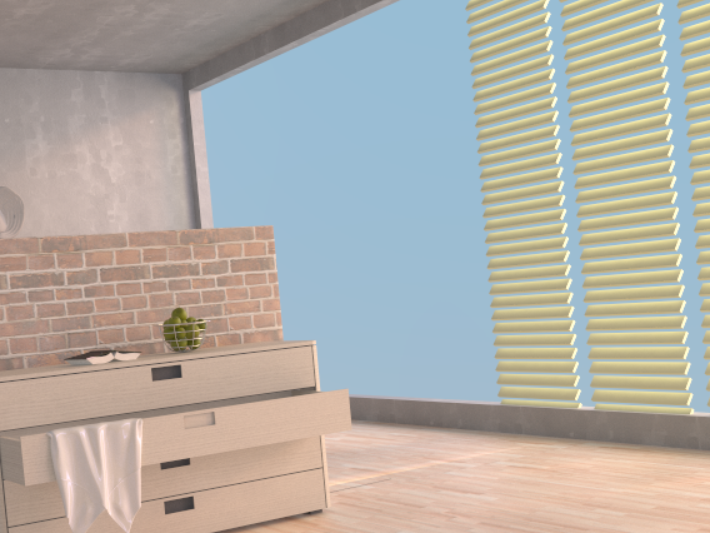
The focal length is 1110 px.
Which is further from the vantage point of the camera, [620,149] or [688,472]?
[620,149]

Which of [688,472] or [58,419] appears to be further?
[688,472]

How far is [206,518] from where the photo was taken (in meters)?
3.61

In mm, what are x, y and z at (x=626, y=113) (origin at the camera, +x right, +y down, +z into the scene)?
(1159, -650, 4808)

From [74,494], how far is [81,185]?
488cm

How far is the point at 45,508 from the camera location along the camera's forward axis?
3310 millimetres

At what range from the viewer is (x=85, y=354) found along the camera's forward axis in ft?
11.9

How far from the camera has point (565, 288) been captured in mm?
5146

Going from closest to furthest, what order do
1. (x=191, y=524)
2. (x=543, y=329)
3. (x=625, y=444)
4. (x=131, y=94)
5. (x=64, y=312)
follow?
(x=191, y=524) → (x=64, y=312) → (x=625, y=444) → (x=543, y=329) → (x=131, y=94)

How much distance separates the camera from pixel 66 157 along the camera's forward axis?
303 inches

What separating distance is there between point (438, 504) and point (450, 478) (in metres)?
0.51

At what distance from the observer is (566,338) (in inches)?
204

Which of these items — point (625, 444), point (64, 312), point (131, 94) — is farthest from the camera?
point (131, 94)

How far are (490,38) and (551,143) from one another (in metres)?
0.66

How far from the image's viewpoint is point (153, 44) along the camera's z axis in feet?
23.7

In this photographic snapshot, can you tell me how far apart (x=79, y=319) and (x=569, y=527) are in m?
1.82

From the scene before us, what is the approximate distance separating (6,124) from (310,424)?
4682 mm

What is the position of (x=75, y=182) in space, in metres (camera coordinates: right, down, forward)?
(-1.94, -0.58, 7.71)

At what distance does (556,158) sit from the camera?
5167mm

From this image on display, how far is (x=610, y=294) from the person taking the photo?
4.94 m

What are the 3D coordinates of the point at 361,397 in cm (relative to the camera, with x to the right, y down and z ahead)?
(4, 78, 656)

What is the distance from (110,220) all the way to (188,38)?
4.84 ft
